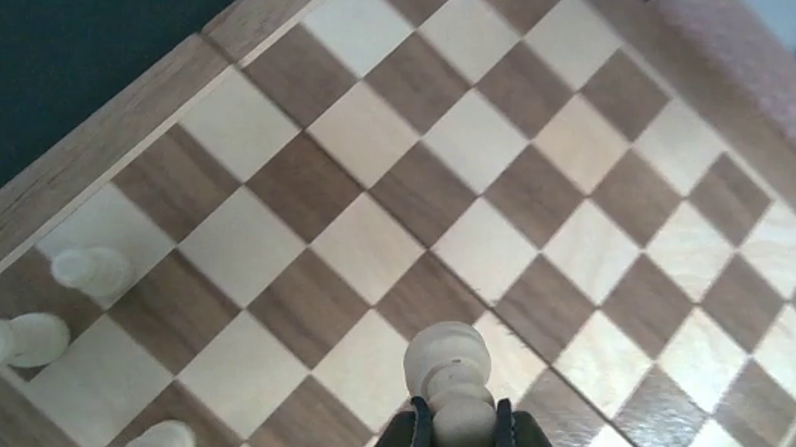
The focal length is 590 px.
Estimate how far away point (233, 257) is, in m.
0.196
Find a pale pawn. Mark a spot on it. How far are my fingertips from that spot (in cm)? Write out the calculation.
Where the fingertips would meet: pixel (465, 440), depth ~ 9.6 cm
Pale pawn: pixel (30, 340), depth ~ 16.7 cm
Forward = object depth - fingertip depth = 16.7 - 9.6 = 7.1 cm
Right of the fingertips ~ -12.5 cm
Down from the fingertips ~ -0.4 cm
Total distance = sqrt(forward**2 + right**2 + down**2) = sqrt(7.1**2 + (-12.5)**2 + (-0.4)**2) = 14.4 cm
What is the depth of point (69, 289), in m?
0.184
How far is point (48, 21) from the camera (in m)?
0.218
